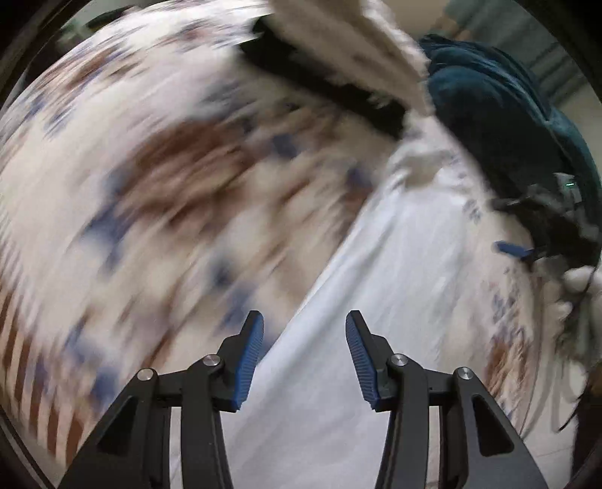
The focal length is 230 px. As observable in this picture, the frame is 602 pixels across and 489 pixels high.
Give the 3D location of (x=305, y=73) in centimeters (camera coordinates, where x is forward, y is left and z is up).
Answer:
(28.1, -0.5, 28.3)

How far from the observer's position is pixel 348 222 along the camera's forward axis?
0.241m

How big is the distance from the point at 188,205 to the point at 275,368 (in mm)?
156

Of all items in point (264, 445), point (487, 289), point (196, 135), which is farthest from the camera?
point (487, 289)

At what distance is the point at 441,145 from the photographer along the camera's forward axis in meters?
0.384

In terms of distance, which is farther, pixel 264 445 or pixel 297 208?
pixel 297 208

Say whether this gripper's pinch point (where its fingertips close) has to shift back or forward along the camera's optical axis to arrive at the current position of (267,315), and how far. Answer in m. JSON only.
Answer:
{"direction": "forward", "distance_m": 0.053}

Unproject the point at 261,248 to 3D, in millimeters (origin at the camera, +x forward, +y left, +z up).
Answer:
(197, 35, 5)

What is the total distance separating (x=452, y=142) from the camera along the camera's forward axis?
42.2 cm

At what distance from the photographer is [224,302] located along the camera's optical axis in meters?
0.174

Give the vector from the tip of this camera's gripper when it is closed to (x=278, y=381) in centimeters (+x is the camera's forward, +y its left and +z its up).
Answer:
(3.3, 1.8, -6.7)

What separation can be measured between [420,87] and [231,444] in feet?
1.637

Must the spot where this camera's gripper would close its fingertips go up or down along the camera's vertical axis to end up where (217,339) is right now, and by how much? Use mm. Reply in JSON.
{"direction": "down", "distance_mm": 32}

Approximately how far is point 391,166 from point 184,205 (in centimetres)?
28.2

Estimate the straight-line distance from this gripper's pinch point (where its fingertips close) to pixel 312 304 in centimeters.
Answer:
6.7

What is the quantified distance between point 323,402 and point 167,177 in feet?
0.816

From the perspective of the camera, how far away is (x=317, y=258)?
215 millimetres

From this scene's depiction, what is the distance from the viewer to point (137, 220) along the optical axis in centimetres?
16.4

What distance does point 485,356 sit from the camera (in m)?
0.266

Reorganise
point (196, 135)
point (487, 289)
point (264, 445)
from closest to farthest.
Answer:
point (264, 445) < point (196, 135) < point (487, 289)

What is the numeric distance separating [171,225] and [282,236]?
0.100 m

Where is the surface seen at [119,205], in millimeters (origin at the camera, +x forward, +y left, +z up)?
(160, 169, 45)

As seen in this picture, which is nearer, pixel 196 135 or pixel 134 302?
pixel 134 302

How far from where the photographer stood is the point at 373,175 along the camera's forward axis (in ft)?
0.924

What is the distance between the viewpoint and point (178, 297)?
161mm

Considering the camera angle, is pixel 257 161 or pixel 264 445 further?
pixel 257 161

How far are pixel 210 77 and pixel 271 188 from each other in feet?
0.650
